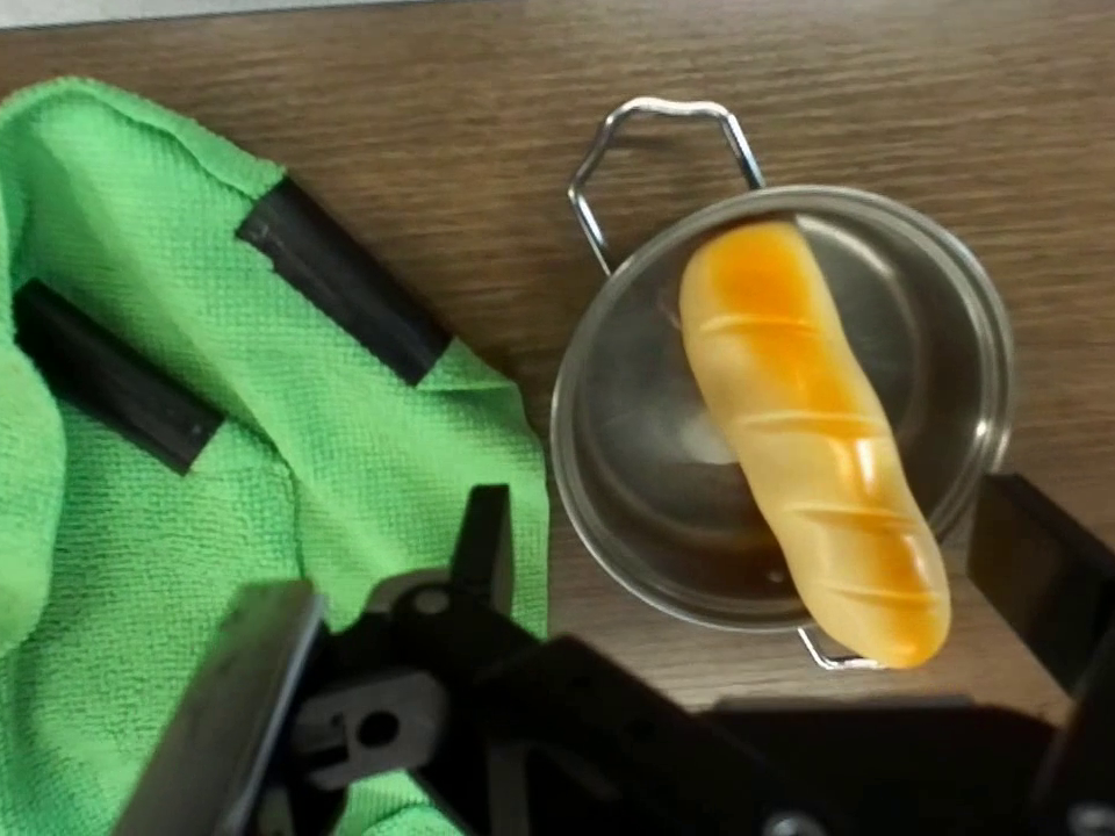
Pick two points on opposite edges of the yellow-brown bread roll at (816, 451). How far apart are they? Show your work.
Physical size ≈ 3.1 cm
Endpoints: (747, 482), (887, 420)
Size in the image = √((887 − 747)² + (482 − 420)²) = 153 px
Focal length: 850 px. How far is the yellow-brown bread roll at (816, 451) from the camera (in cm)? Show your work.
Distance from the camera = focal length × physical size ÷ size in the image = 850 × 3.1 ÷ 153 = 17.2 cm
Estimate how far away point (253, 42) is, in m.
0.179
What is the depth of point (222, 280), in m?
0.178
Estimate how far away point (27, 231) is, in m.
0.181
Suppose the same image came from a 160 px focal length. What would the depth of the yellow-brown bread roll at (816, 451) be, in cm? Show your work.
Distance from the camera = focal length × physical size ÷ size in the image = 160 × 3.1 ÷ 153 = 3.2 cm
